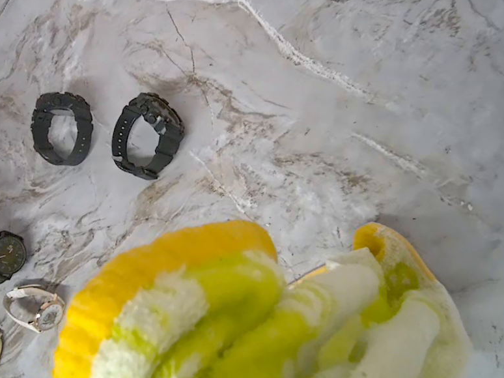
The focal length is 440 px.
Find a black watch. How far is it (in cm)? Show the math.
Location: (146, 107)
Opposite edges: (129, 172), (165, 100)
Size in the image = √((165 - 129)² + (172 - 100)²) = 80 px
Actual size ≈ 8.3 cm
Depth = focal length · actual size / size in the image = 440 · 8.3 / 80 = 45.7 cm
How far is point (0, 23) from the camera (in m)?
0.644
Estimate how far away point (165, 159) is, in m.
0.445
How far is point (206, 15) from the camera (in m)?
0.492
